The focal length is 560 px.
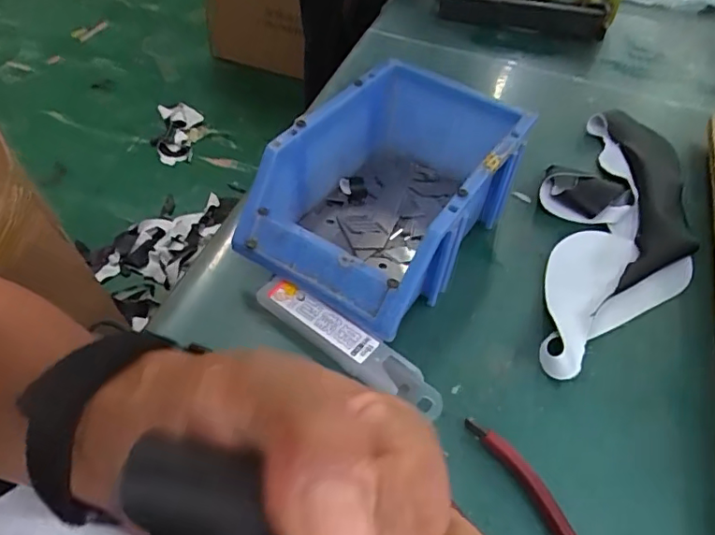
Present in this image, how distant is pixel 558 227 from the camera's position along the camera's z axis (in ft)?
1.356

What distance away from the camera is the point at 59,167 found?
1592 millimetres

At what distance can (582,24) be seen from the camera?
600 millimetres

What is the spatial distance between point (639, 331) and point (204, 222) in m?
1.160

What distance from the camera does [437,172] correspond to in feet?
1.448

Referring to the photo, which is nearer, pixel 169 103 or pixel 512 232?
pixel 512 232

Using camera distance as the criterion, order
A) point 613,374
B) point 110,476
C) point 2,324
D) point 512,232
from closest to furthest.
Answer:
point 110,476 → point 2,324 → point 613,374 → point 512,232

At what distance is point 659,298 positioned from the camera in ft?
1.236

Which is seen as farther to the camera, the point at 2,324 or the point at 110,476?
the point at 2,324

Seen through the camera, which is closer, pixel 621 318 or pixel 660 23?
pixel 621 318

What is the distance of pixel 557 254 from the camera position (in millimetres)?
389

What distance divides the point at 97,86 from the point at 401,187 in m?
1.672

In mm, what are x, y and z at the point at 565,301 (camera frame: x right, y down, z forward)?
(135, 22, 363)

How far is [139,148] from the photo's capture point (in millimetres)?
1562

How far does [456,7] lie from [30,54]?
6.113 ft

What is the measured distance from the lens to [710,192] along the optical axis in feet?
1.451

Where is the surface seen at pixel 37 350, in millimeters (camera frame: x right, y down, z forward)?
(-142, 37, 248)

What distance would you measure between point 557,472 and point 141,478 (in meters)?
0.238

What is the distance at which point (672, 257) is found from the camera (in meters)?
0.396

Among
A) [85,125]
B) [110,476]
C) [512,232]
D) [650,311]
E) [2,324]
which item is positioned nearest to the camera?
[110,476]

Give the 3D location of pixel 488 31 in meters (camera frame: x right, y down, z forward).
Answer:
(0.150, -0.270, 0.641)

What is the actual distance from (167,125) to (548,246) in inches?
57.90

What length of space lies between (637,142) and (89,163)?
1489 mm
